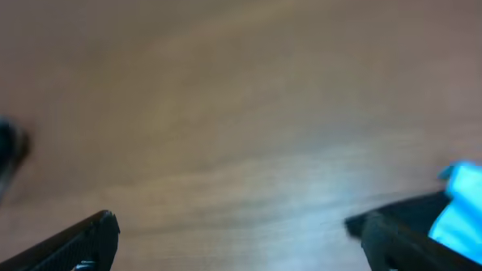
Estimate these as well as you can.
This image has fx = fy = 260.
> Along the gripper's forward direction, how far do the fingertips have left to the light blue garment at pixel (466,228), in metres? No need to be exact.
The light blue garment at pixel (466,228): 0.13 m.
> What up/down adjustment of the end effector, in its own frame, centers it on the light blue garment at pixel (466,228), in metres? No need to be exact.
Move the gripper 0.13 m down.
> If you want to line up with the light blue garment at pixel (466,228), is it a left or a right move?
Looks like right.
